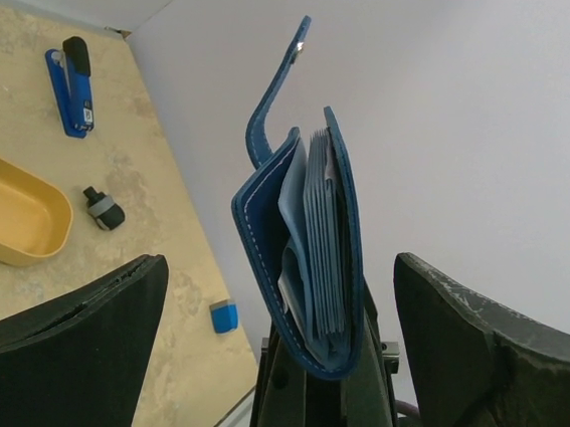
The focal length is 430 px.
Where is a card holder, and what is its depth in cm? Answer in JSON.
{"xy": [296, 218], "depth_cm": 13.1}
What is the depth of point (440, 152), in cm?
68.0
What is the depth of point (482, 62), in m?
0.654
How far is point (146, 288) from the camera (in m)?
0.126
